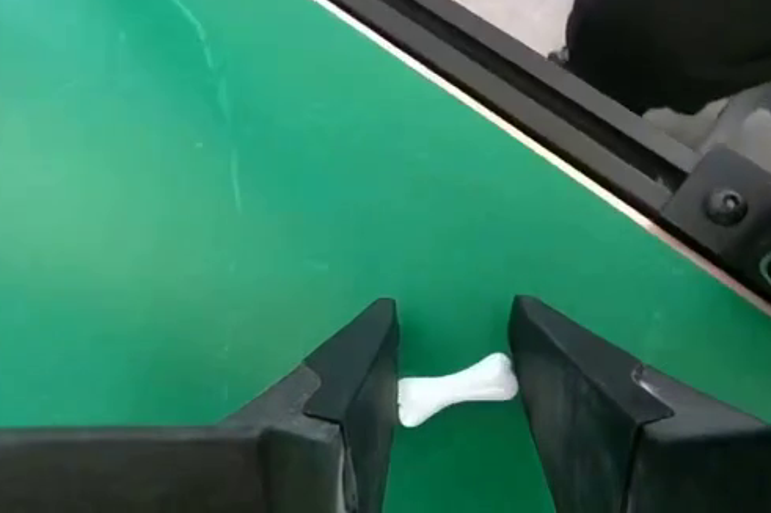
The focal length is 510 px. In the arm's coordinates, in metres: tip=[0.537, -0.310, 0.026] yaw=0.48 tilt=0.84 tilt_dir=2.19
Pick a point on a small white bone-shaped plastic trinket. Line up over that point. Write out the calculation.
Small white bone-shaped plastic trinket: pixel (459, 392)
Where the gripper would land: (456, 330)
Offset right in the image ≈ 0.000 m
Offset up in the image ≈ -0.015 m
Image right, in the arm's axes = (cos(yaw), sin(yaw)) = (cos(0.48), sin(0.48)) = (0.887, 0.462)
Image up, in the arm's axes = (-sin(yaw), cos(yaw)) = (-0.462, 0.887)
Move = offset right × image right + offset up × image up = 0.000 × (0.887, 0.462) + (-0.015) × (-0.462, 0.887) = (0.007, -0.013) m
Target = tip + move = (0.537, -0.310) + (0.007, -0.013) = (0.544, -0.323) m
Distance to move = √(0.007² + (-0.013)²) = 0.015 m
Lined up already (within 0.02 m)? 0.015 < 0.02, so yes
